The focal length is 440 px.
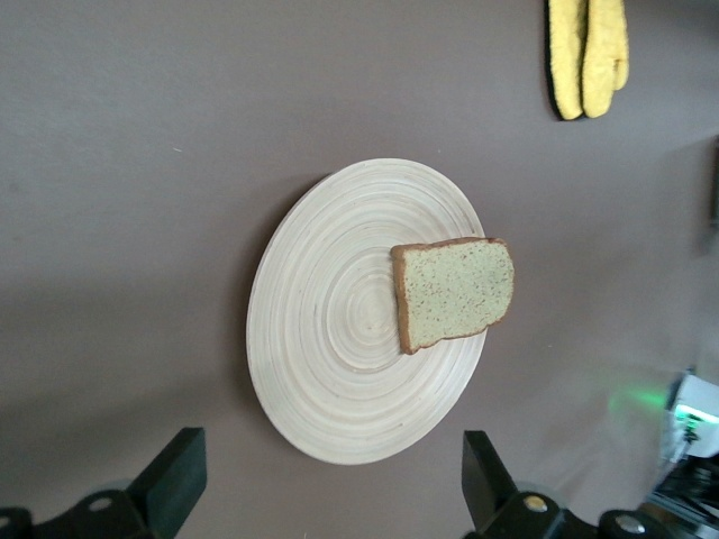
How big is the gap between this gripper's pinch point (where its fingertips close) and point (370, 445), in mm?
296

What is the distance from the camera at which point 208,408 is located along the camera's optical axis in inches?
14.26

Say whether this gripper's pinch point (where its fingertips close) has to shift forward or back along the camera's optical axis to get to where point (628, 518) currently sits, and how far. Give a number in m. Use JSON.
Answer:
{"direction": "back", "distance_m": 0.068}

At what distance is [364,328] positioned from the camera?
44.3cm

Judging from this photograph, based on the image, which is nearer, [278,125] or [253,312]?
[253,312]

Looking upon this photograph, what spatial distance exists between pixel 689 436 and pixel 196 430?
130.7cm

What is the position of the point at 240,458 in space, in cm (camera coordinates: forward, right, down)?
(38.6, -10.9, 16.4)

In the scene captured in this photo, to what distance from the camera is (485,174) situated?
21.31 inches

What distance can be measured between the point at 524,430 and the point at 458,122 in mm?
470

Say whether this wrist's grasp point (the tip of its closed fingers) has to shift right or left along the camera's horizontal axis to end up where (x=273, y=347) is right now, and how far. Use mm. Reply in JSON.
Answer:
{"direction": "left", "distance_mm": 64}

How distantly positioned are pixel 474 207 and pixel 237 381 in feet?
1.123

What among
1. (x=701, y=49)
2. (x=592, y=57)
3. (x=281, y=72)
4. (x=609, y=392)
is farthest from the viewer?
(x=701, y=49)

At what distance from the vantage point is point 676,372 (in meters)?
1.082

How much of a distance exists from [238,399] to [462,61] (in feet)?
1.416

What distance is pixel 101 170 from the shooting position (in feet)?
0.970

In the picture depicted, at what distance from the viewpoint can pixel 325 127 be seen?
0.399 m

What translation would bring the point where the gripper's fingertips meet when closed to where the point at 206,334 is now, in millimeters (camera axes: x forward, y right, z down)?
(190, -117, -14)

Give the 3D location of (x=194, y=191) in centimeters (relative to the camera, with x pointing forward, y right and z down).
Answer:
(33.5, -13.0, -6.4)

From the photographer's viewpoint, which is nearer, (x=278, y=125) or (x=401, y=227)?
(x=278, y=125)

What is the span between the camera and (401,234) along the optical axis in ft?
1.465

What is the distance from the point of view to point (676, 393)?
1.089 metres

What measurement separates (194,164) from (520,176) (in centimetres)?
42.7

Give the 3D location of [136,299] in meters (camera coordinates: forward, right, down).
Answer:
(0.319, -0.167, 0.018)

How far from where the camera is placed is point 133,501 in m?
0.110

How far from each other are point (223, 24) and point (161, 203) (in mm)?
146

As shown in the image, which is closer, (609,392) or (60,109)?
(60,109)

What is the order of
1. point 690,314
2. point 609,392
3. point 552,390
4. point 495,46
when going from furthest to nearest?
point 690,314
point 609,392
point 552,390
point 495,46
